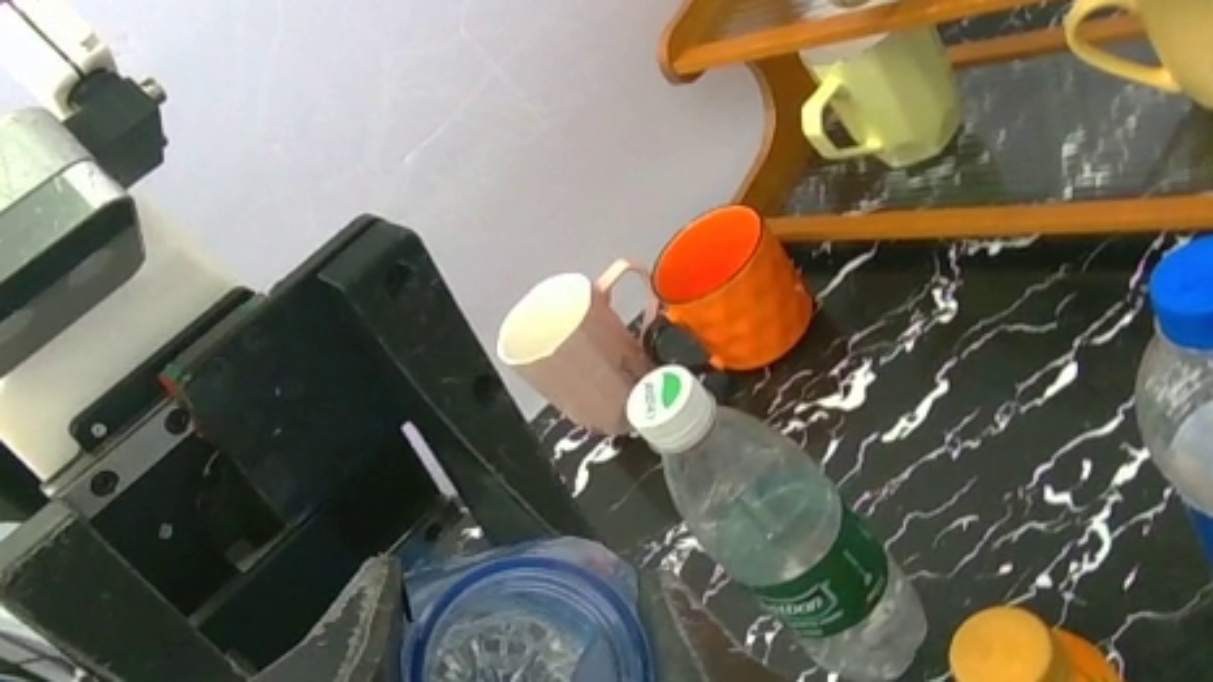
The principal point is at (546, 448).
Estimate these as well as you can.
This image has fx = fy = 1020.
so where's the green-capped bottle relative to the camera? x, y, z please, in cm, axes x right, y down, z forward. 9.2, 2.4, 44.1
